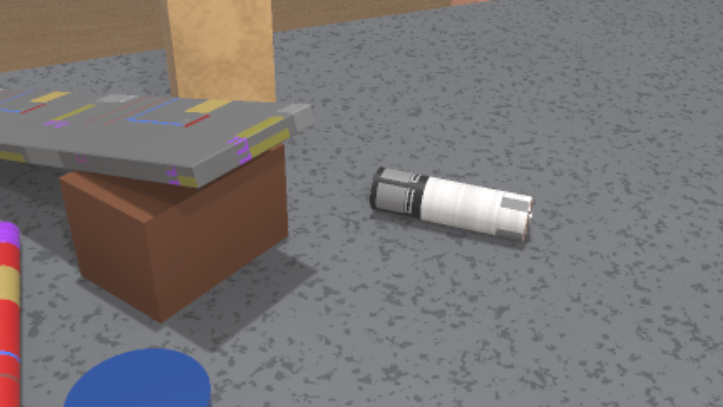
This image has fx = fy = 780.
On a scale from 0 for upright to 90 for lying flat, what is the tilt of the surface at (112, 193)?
89°.
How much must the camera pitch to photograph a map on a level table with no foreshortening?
56°.
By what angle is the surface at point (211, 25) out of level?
90°.
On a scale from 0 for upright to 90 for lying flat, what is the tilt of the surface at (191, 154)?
75°.
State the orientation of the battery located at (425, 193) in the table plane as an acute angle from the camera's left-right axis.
19°.
